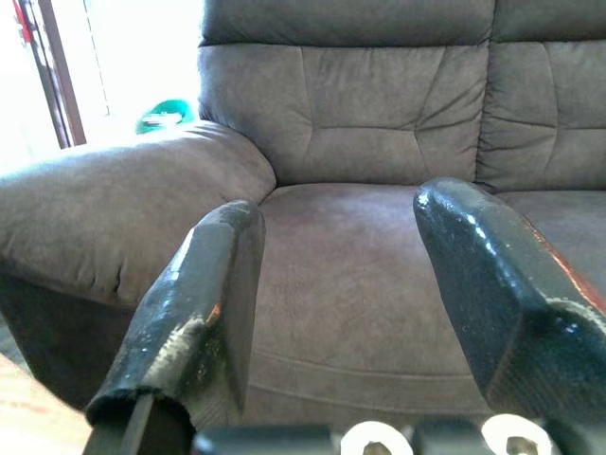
depth from camera for the point at (383, 381)
I need it in inches. Just the number.
15.6
is the point at (469, 259) more distant from the lens than the point at (392, 358)
Answer yes or no.
No.
In this picture, how far from the camera is the point at (193, 259)? I need it in inches. Just the number.
2.6
